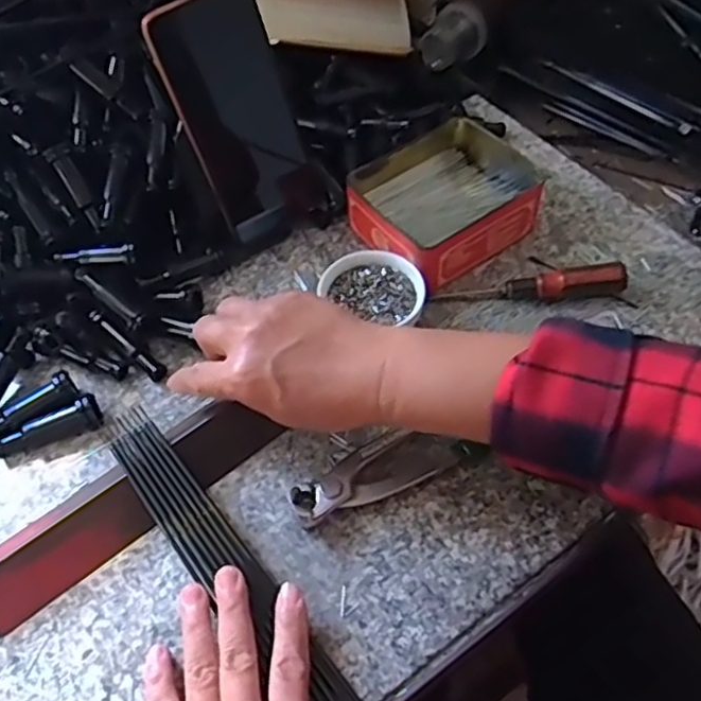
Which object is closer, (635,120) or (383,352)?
(383,352)

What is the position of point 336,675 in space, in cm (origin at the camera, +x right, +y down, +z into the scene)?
(-0.7, 16.9, 36.4)

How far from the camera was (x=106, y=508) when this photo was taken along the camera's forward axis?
396mm

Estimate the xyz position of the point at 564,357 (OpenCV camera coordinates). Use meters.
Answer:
(0.103, 0.004, 0.336)

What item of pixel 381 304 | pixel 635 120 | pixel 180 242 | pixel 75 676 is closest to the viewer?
pixel 75 676

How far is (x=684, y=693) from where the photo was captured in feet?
1.913

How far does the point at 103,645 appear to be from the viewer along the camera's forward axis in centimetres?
38.2

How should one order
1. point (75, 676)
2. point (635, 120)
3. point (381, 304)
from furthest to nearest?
point (635, 120)
point (381, 304)
point (75, 676)

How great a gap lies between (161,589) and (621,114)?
550 millimetres

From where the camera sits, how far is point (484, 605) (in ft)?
1.262

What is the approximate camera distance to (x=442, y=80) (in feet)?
2.095

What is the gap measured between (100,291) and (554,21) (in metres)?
0.488

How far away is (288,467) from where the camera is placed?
0.438 metres

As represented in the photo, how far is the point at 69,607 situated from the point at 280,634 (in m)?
0.128

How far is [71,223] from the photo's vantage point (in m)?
0.507

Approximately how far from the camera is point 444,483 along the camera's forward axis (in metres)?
0.428

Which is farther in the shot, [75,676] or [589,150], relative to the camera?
[589,150]

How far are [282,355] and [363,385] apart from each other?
0.154ft

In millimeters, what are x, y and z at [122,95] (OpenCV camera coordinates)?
(-170, -189, 520)

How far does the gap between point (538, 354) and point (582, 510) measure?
5.08 inches

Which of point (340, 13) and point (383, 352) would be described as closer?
point (383, 352)

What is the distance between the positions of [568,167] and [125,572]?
46.3 centimetres

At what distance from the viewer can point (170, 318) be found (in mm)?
493
